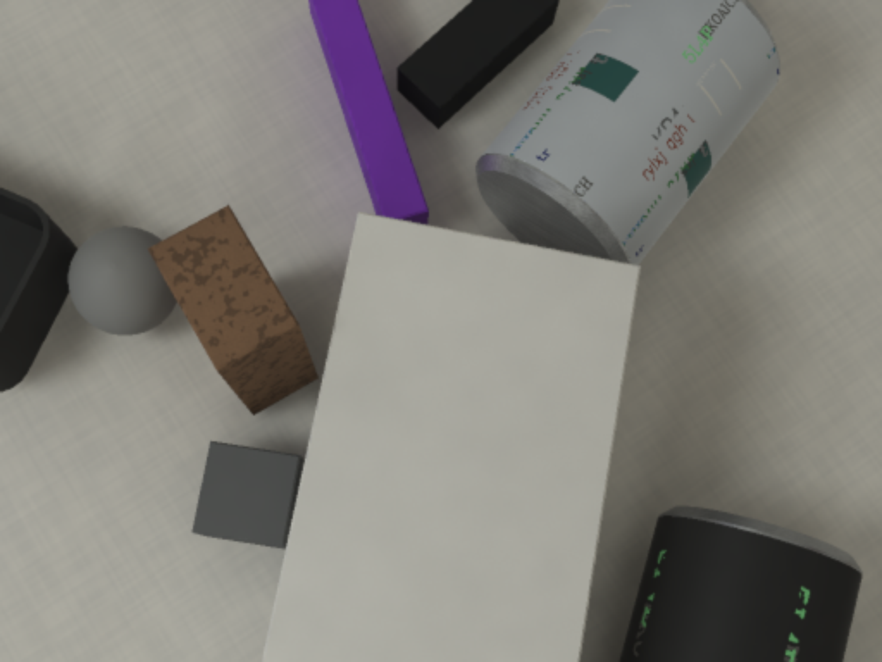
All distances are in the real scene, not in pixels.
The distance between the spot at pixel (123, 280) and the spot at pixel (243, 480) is 87 millimeters.
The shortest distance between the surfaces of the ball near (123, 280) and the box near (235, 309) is 6 millimeters.
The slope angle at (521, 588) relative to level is 0 deg.
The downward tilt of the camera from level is 77 deg.
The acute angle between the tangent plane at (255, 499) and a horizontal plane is 0 deg.
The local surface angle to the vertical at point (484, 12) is 90 deg.
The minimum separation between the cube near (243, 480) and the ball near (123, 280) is 53 millimeters.
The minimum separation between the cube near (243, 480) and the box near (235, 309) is 16 millimeters.
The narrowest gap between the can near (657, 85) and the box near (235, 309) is 91 millimeters.
